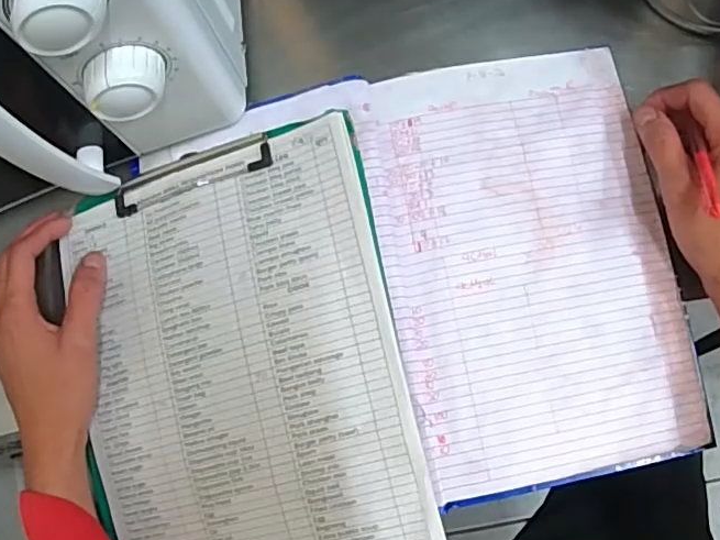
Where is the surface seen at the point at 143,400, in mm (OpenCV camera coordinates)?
(-141, 78, 416)

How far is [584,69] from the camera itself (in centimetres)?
42.6

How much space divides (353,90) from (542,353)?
0.206 m

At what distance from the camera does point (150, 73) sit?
0.340 m

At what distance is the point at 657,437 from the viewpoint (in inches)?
14.38

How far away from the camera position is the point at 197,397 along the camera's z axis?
0.407 metres

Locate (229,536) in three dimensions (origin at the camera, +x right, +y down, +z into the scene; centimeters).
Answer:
(-8.4, 16.0, 39.0)

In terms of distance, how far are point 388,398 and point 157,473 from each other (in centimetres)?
15.9

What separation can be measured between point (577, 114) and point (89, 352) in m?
0.339

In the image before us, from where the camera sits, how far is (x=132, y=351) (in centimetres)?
42.3

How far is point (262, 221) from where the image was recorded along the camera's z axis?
1.376 ft

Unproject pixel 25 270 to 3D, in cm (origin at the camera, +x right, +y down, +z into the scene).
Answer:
(-21.6, -1.0, 40.0)

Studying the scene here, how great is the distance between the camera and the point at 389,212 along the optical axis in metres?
0.416

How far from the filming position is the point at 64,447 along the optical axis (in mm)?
380

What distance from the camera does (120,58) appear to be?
332mm
